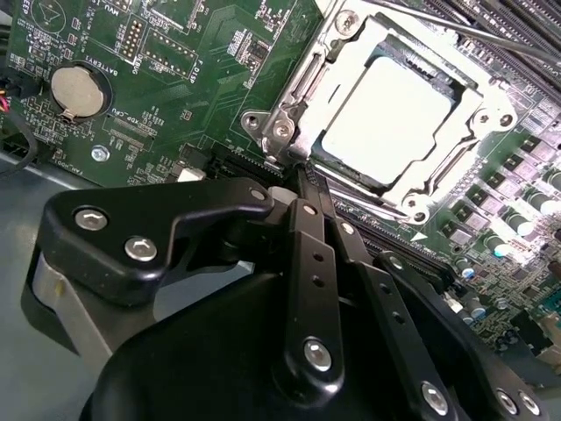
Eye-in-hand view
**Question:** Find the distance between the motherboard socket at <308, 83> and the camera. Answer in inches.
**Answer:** 5.4

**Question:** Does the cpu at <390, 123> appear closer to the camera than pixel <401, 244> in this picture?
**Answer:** Yes

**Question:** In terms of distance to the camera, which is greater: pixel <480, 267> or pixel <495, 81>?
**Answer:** pixel <480, 267>

